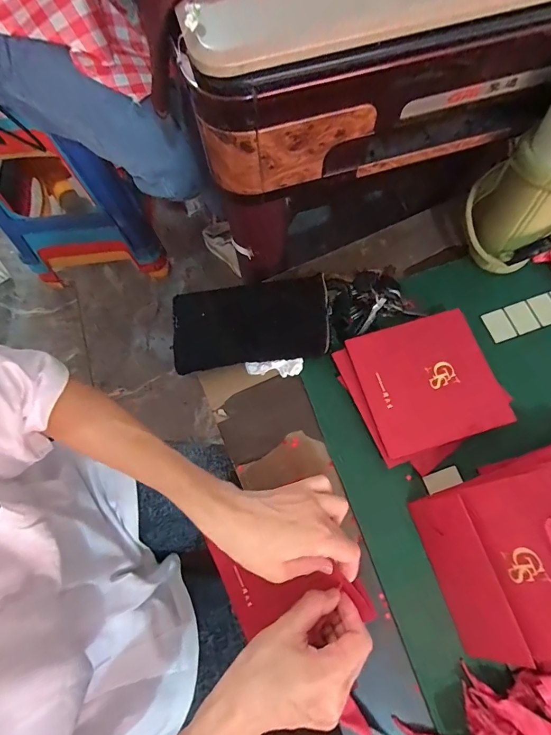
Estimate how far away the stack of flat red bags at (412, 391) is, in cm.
43.6
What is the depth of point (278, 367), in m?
0.455
